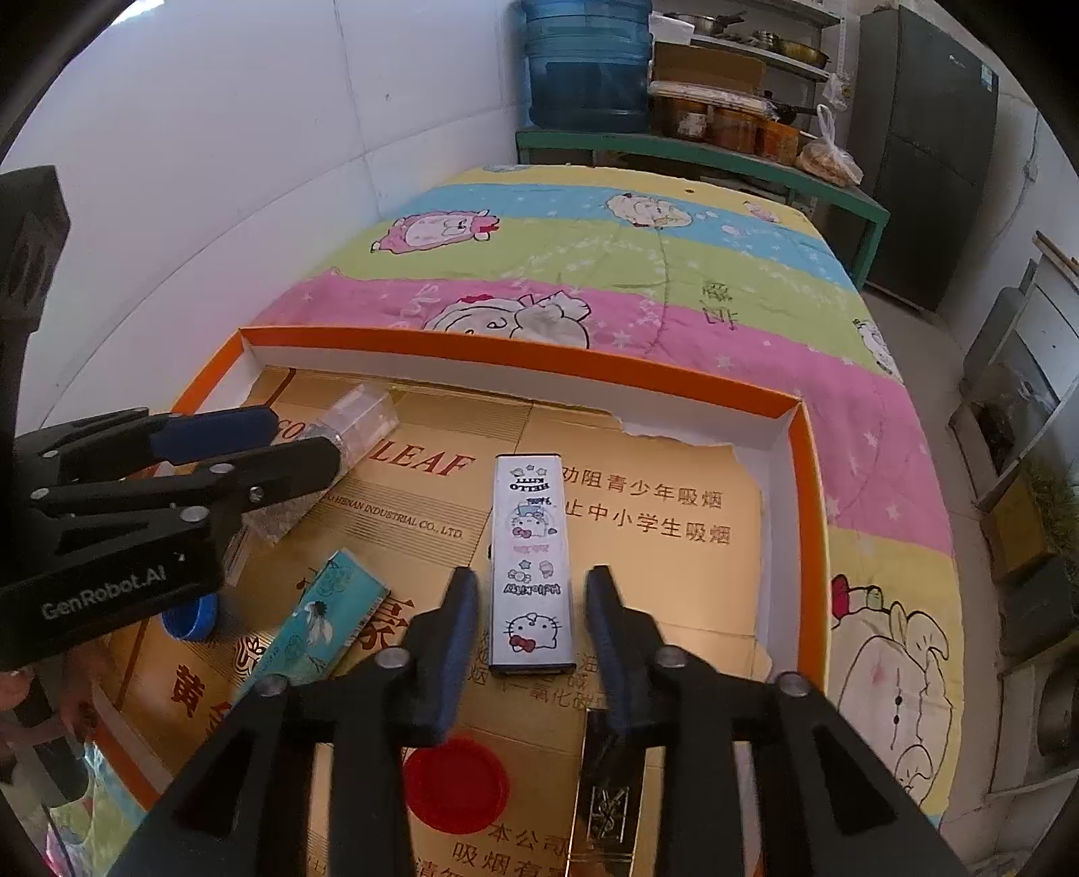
how wide the silver Hello Kitty case at pixel (531,567) is (cm)? Digits only.
2.4
Which of the gold case at pixel (604,803) and the teal box at pixel (324,621) is at the front, depth-wise?
gold case
Which is closest to the camera between the red round lid at pixel (456,783) and the bottle at pixel (358,422)?
red round lid
